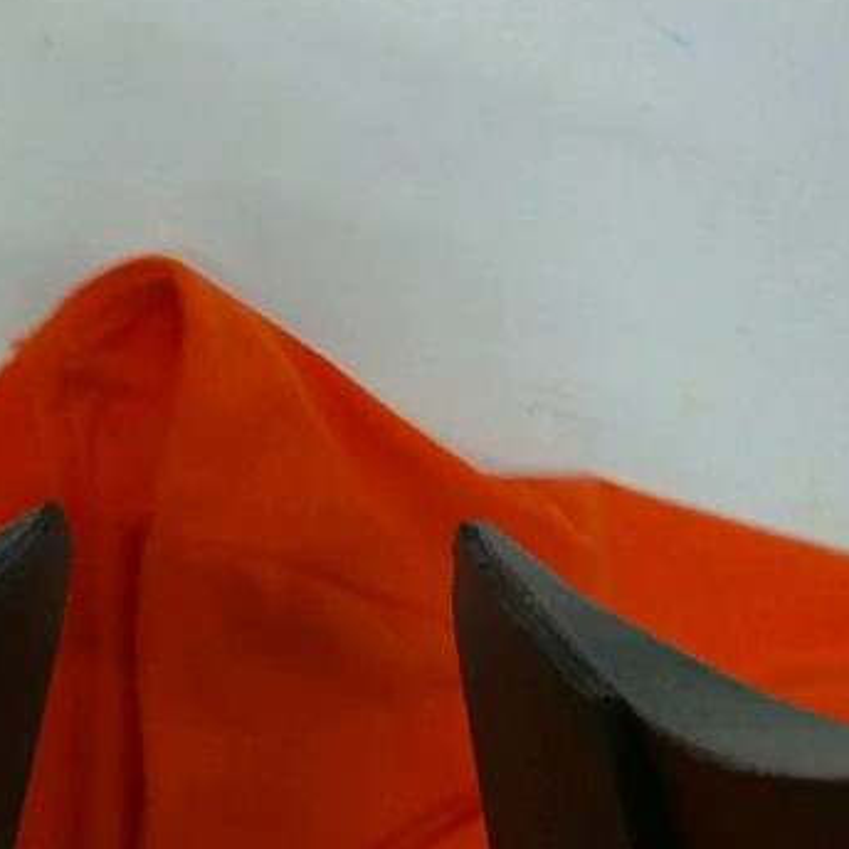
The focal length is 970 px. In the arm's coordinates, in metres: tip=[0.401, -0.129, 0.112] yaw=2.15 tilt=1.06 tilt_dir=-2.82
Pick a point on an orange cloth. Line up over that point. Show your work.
Orange cloth: pixel (255, 823)
Spot straight below the gripper: (121, 536)
Offset right in the image ~ 0.038 m
Offset up in the image ~ -0.070 m
Image right, in the arm's axes = (cos(yaw), sin(yaw)) = (cos(2.15), sin(2.15)) = (-0.547, 0.837)
Image up, in the arm's axes = (-sin(yaw), cos(yaw)) = (-0.837, -0.547)
Move = offset right * image right + offset up * image up = 0.038 * (-0.547, 0.837) + (-0.070) * (-0.837, -0.547) = (0.038, 0.070) m
New position = tip + move = (0.401, -0.129) + (0.038, 0.070) = (0.439, -0.059) m
Length of the move = sqrt(0.038**2 + 0.070**2) = 0.080 m
Lined up to begin with (within 0.02 m)? 0.080 >= 0.02, so no
